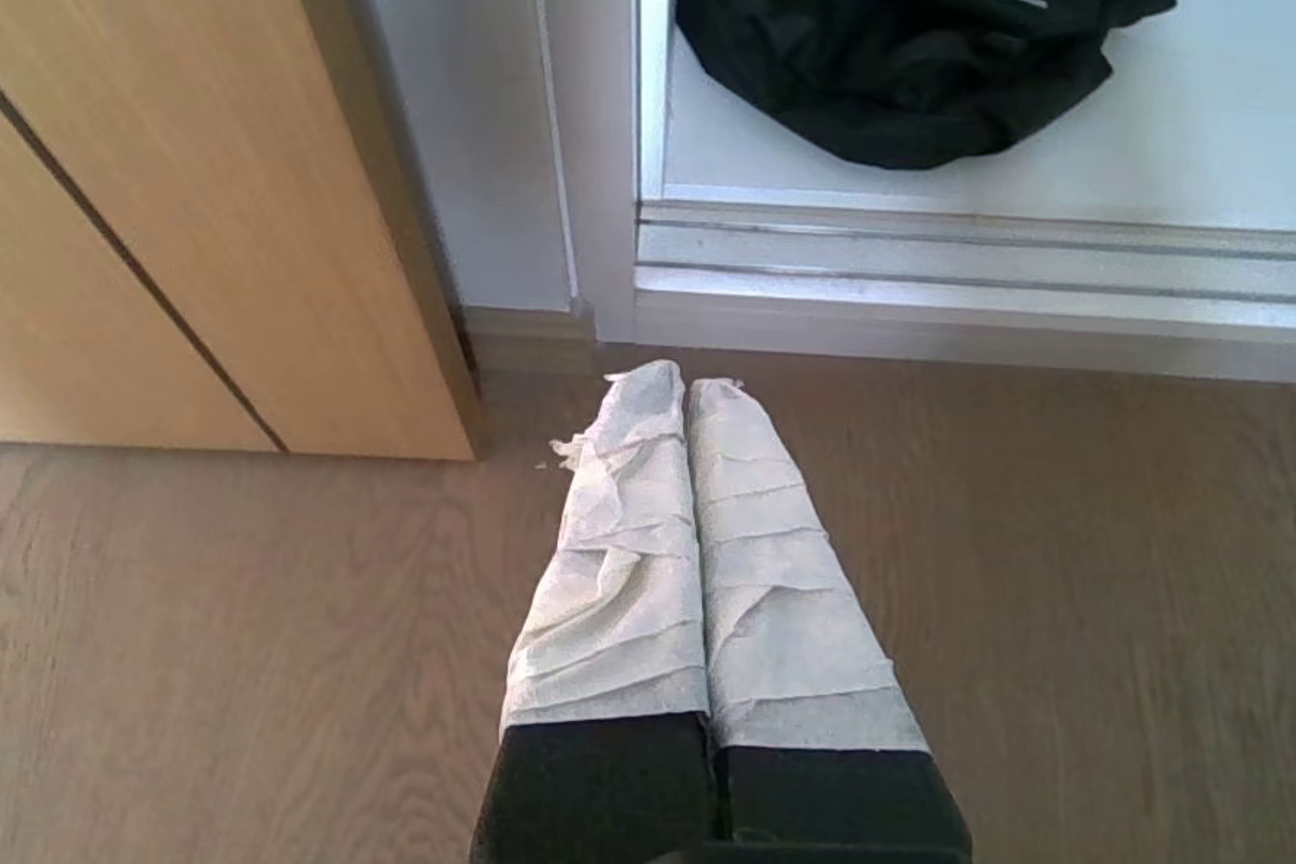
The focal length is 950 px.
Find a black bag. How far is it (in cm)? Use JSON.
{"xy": [905, 19], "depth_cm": 77.1}
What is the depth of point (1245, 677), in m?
0.69
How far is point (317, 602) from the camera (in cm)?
73.8
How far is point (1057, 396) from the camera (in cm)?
79.6
